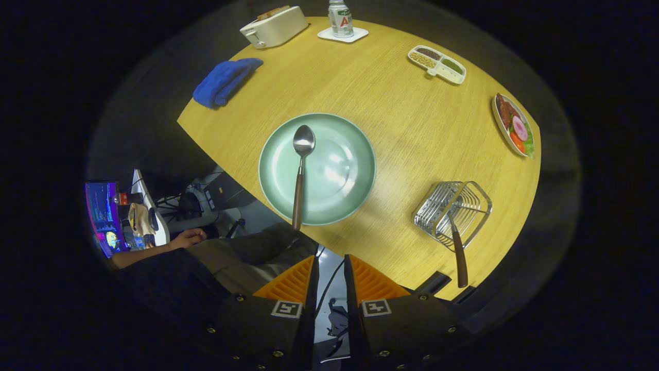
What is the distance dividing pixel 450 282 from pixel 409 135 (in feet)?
1.302

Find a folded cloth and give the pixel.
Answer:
[224,81]

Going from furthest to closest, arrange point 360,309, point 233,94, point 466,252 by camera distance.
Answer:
1. point 233,94
2. point 466,252
3. point 360,309

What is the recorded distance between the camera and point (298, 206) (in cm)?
27.2

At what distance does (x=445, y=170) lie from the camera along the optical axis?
0.877ft

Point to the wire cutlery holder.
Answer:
(452,212)

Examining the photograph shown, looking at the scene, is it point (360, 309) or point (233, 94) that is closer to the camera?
point (360, 309)

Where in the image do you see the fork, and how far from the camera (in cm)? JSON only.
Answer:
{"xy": [457, 255], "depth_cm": 16.9}

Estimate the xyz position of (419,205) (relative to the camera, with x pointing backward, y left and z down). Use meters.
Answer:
(-0.275, -0.153, 0.027)

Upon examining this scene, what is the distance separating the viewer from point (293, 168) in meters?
0.296

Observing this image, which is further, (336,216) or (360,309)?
(336,216)

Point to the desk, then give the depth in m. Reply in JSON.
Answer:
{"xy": [392, 108], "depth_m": 0.273}

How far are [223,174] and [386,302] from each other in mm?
875

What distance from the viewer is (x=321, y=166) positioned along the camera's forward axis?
11.44 inches

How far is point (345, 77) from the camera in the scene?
10.98 inches

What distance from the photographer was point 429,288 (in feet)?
0.928

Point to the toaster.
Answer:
[274, 27]

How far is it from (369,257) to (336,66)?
47.6 centimetres

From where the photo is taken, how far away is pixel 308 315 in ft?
0.211

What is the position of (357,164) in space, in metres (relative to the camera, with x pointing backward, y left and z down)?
(-0.281, -0.039, -0.055)

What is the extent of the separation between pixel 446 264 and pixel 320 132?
40.9cm

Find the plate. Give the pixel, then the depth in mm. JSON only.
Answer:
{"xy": [350, 190], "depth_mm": 285}

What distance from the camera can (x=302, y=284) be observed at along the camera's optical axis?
95 millimetres
